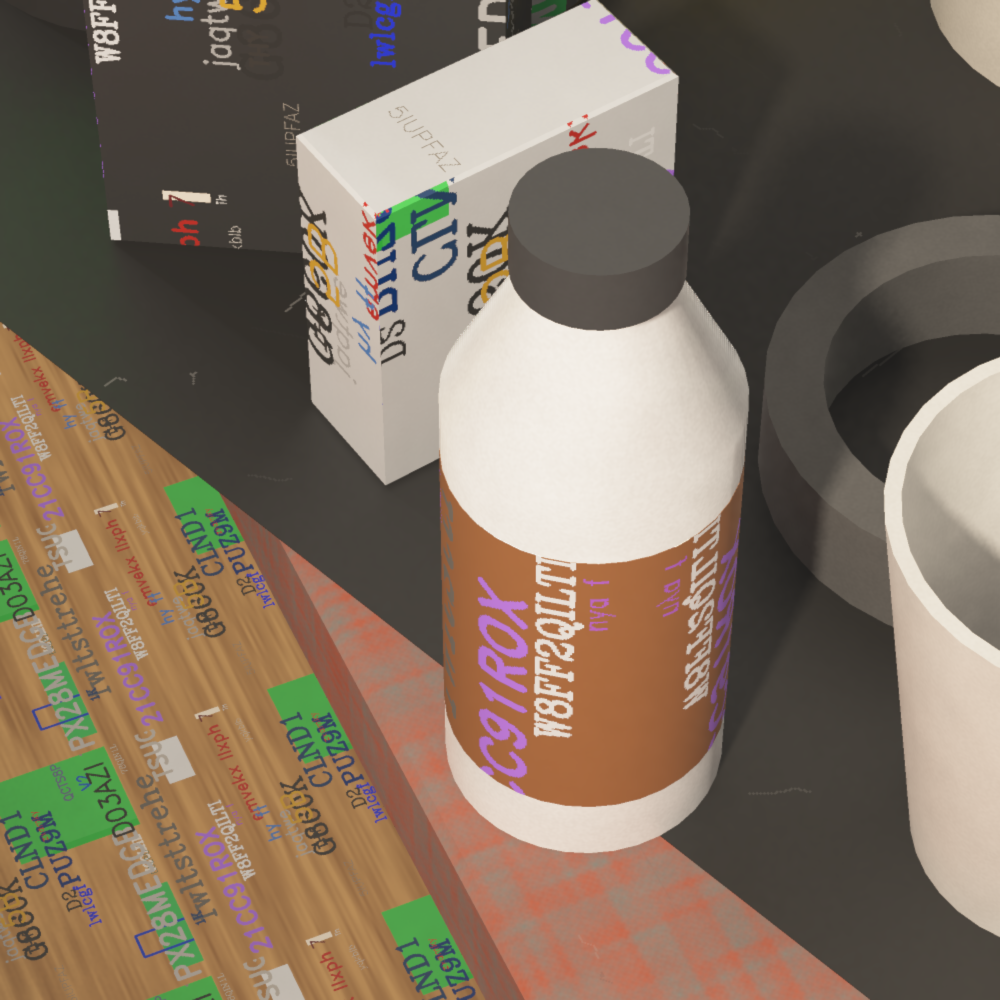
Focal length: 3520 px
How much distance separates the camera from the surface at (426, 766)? 68.6 centimetres
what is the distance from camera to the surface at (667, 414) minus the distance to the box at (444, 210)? -9.1 centimetres
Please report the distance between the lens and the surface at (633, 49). 70.4 centimetres
